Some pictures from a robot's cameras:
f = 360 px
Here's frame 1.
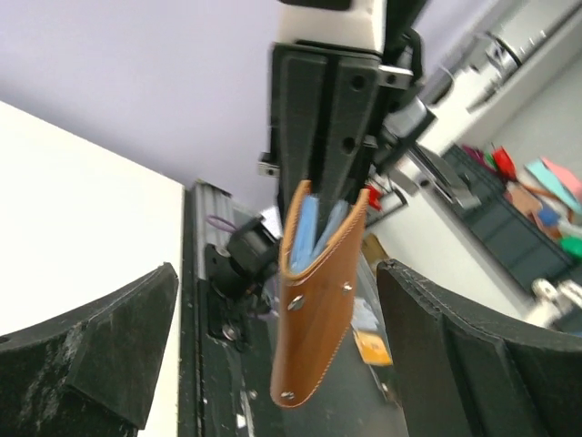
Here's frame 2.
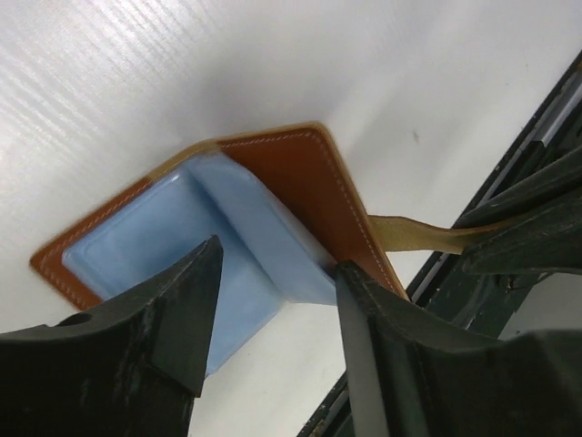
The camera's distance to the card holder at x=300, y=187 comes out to 12.5 cm.
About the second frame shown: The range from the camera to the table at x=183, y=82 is 15.9 cm.
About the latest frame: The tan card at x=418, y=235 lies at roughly 12.5 cm from the camera.
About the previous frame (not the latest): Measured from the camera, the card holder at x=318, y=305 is 15.3 cm away.
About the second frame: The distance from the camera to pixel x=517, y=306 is 37.1 cm.
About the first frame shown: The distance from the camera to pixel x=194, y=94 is 68.9 cm.
